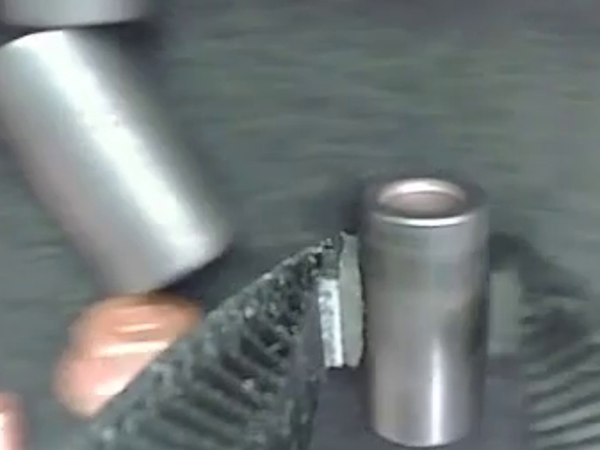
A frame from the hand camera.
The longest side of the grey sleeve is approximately 3.9 centimeters.
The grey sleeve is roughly 1.6 centimeters across.
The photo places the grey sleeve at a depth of 10.7 centimeters.
